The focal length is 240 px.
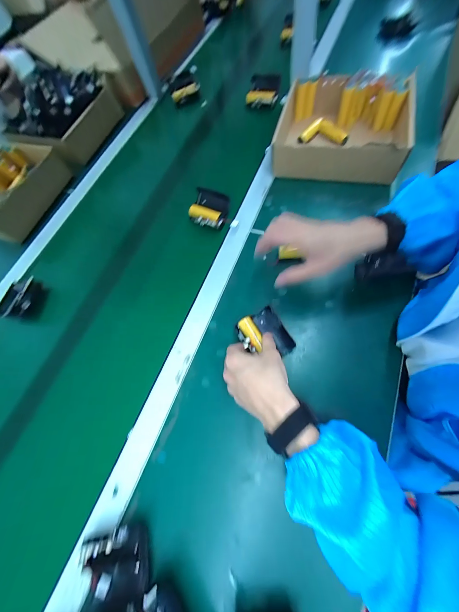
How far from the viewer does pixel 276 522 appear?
305mm

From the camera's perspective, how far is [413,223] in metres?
0.294

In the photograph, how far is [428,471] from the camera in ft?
1.204

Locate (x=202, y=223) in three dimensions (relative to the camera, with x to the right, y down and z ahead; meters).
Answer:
(-0.057, -0.172, 0.497)

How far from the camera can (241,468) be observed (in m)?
0.327

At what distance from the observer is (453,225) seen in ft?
0.945

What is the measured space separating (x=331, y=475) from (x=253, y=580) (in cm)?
19.9

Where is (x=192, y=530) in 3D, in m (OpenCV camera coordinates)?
(-0.048, 0.292, 0.310)

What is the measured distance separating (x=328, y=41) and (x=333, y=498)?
3.410 feet

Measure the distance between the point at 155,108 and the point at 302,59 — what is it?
437 millimetres

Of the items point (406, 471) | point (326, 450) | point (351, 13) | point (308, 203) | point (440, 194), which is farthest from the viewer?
point (351, 13)

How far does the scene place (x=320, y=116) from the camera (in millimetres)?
545

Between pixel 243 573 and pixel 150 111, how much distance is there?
3.442 feet

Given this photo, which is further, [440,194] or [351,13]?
[351,13]

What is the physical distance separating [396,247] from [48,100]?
0.908 m

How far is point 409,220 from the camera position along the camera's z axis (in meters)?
0.295

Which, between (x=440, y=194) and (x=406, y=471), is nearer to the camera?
(x=440, y=194)

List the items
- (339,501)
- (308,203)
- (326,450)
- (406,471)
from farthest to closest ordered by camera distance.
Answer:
(308,203)
(406,471)
(326,450)
(339,501)

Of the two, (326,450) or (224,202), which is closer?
(326,450)

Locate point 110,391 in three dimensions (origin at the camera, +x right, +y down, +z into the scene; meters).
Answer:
(-0.242, 0.174, 0.485)

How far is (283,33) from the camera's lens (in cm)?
70.8

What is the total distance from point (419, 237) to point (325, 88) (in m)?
0.424

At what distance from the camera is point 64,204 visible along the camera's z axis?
620mm
